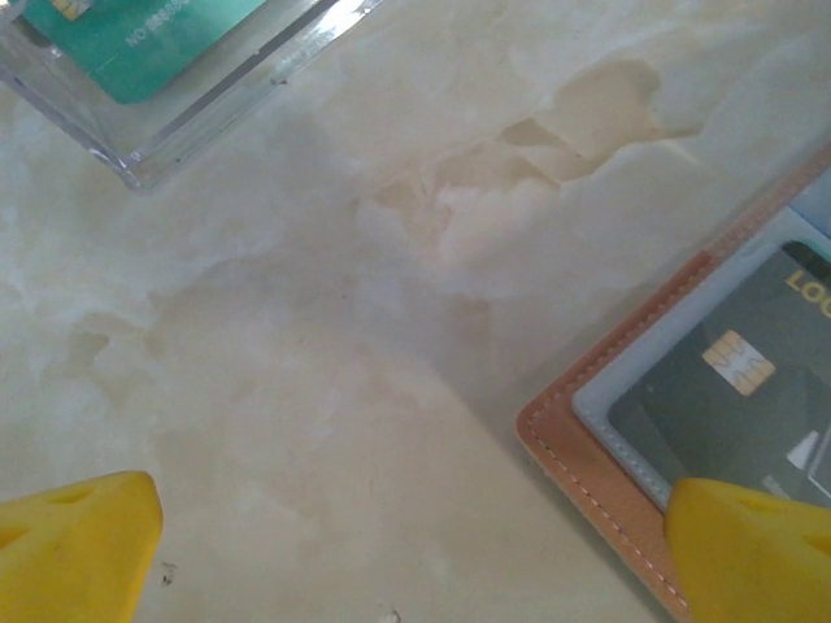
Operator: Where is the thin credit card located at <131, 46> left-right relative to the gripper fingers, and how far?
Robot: Left: 7.7 centimetres.
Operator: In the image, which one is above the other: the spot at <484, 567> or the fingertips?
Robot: The fingertips.
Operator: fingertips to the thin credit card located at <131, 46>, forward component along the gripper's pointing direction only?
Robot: About 8.7 centimetres.
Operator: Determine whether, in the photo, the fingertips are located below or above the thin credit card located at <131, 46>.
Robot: Below.
